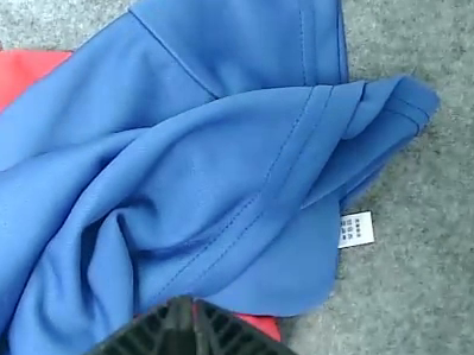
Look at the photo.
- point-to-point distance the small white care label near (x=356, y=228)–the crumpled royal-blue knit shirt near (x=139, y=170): 3.9 inches.
